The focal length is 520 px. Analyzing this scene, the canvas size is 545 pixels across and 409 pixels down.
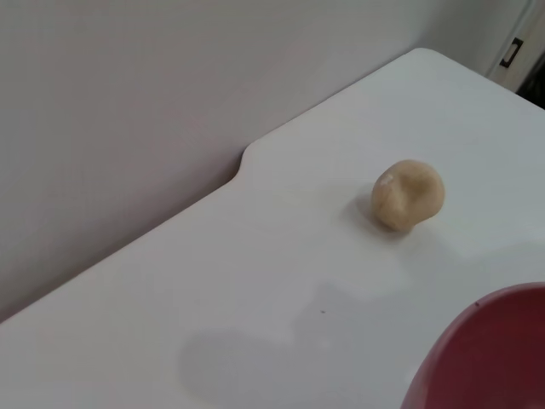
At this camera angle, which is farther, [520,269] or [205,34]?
[520,269]

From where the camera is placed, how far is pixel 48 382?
304 millimetres

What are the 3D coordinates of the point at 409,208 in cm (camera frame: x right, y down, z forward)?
(11.8, 0.1, 43.3)

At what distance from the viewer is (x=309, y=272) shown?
0.40 metres

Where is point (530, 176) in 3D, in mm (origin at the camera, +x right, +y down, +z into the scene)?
(276, -31, 550)

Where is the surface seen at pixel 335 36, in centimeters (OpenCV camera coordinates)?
(6.7, -16.8, 51.3)

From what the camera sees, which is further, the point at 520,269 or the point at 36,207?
the point at 520,269

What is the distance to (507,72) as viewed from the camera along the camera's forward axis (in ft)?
6.89

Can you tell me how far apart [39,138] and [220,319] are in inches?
6.40

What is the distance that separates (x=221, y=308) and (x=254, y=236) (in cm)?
7.5

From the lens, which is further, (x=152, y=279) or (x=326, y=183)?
(x=326, y=183)

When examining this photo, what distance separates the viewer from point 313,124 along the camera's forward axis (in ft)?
1.78

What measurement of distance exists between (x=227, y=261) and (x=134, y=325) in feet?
0.28

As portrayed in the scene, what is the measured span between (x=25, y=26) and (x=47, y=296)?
176 millimetres

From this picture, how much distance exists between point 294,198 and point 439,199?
12.2 cm

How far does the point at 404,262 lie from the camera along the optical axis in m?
0.43

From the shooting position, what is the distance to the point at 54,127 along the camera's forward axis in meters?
0.30

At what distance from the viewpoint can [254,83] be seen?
0.44 meters

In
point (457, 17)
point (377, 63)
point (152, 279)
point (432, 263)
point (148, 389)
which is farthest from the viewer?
point (457, 17)

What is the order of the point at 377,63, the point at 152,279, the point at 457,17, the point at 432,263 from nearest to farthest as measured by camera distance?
the point at 152,279 → the point at 432,263 → the point at 377,63 → the point at 457,17

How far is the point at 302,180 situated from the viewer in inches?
18.74

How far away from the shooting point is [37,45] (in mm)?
260

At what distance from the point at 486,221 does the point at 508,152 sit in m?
0.14
